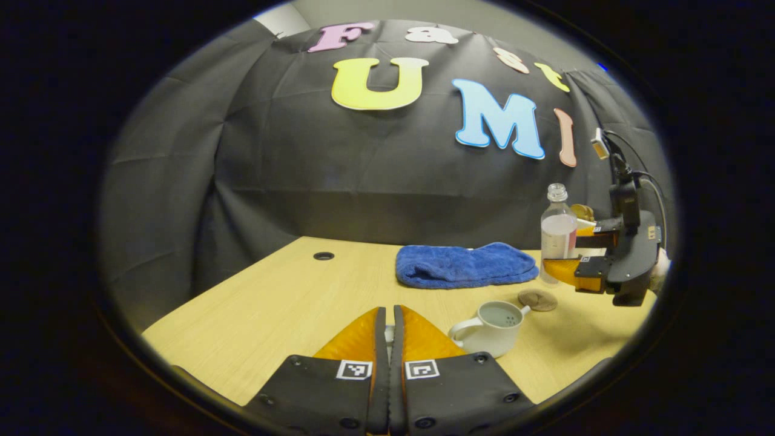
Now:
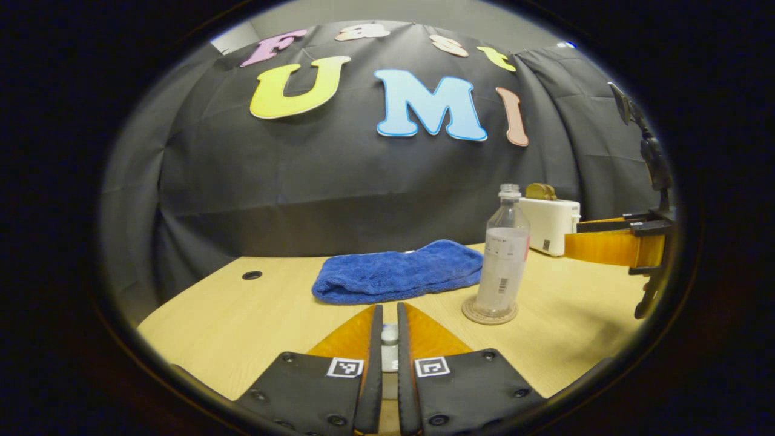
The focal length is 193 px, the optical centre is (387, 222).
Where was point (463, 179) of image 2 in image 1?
[520, 191]
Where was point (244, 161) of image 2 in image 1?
[323, 146]
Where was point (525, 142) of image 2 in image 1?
[574, 163]
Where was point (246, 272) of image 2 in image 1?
[316, 252]
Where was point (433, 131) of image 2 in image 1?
[502, 145]
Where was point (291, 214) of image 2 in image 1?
[368, 202]
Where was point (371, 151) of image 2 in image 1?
[447, 155]
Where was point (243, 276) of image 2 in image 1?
[314, 256]
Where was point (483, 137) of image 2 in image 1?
[541, 155]
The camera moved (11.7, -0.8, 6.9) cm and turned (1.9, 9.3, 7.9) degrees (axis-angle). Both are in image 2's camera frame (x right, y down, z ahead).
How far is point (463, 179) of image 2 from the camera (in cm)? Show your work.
Same point in image 1: (520, 191)
Lens distortion: too large to triangulate
Depth by eye ≈ 58.1 cm
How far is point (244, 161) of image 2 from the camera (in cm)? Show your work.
Same point in image 1: (323, 146)
Lens distortion: too large to triangulate
Depth by eye ≈ 45.1 cm
